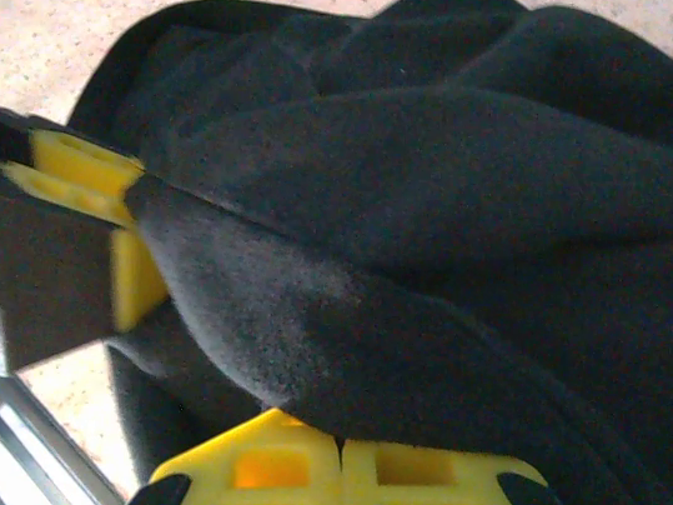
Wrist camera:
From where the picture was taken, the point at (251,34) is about 12.0 inches away.
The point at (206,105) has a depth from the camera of 11.0 inches.
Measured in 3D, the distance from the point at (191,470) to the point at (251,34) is 11.6 inches.
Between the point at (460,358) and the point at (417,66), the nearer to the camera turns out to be the point at (460,358).
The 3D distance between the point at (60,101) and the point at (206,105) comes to 6.8 inches.
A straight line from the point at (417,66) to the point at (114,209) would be 6.0 inches long.
